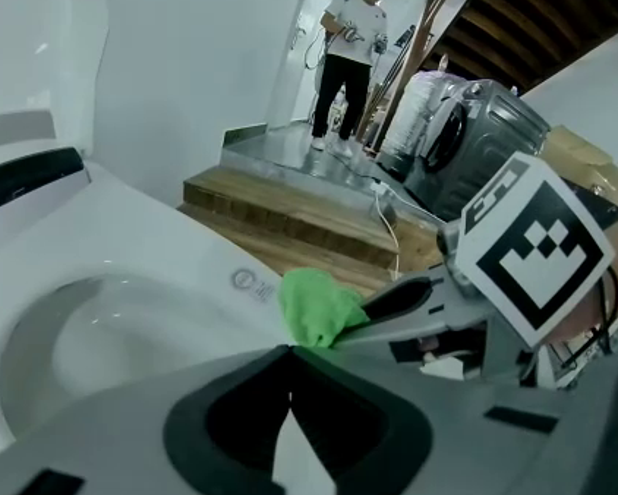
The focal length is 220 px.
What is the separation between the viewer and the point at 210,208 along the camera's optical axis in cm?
92.6

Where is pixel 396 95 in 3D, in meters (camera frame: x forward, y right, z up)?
(2.363, 1.129, 1.872)

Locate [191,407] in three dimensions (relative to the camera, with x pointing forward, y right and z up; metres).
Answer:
(0.053, -0.034, -0.049)

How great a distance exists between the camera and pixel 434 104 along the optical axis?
1.547 meters

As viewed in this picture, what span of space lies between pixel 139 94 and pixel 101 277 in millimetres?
593

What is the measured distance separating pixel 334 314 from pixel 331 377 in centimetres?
8.9

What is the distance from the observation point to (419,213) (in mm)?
1194

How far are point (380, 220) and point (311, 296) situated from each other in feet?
3.550

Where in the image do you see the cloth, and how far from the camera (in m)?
[317, 305], 0.171 m

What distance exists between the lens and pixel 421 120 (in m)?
1.664

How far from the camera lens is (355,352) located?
16.0 centimetres

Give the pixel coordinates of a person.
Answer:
[346, 53]

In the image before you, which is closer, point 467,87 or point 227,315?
point 227,315

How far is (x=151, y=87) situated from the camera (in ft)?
1.531

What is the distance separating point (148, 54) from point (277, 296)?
2.376 feet

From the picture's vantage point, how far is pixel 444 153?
114.9cm

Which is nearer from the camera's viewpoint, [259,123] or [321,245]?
[321,245]

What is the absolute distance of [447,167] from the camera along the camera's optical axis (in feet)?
3.767

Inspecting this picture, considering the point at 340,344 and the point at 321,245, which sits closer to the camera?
the point at 340,344
